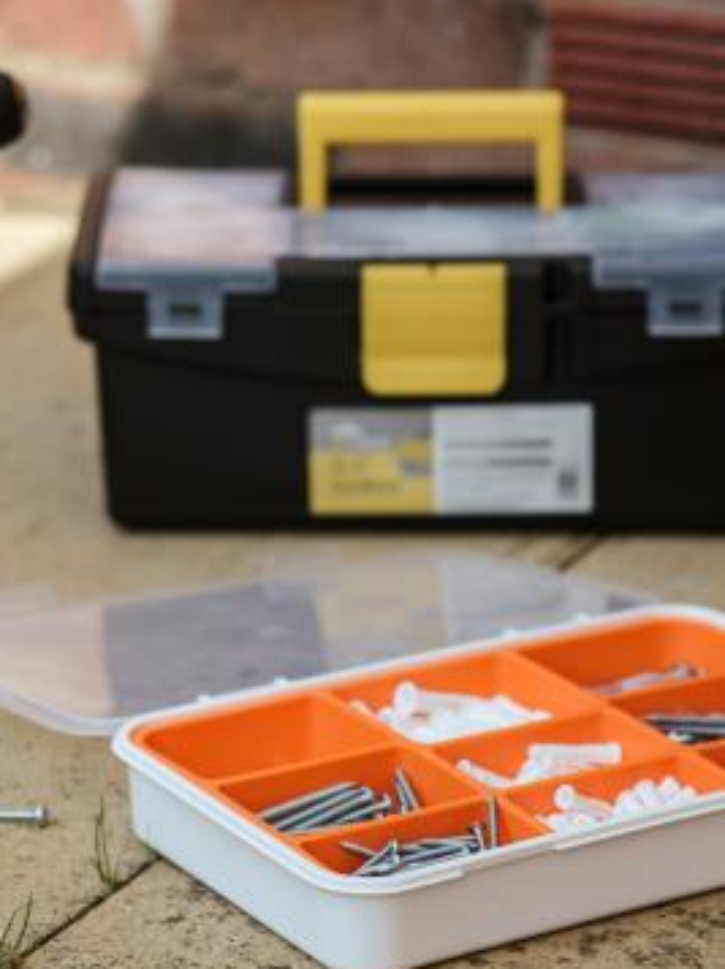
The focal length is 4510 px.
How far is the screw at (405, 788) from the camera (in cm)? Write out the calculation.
Edges: (403, 768), (410, 812)
Actual size ≈ 3.3 cm
Apparent size = sqrt((410 - 403)^2 + (812 - 768)^2) = 45 px
Depth = focal length * actual size / apparent size = 4510 * 3.3 / 45 = 330.7 cm
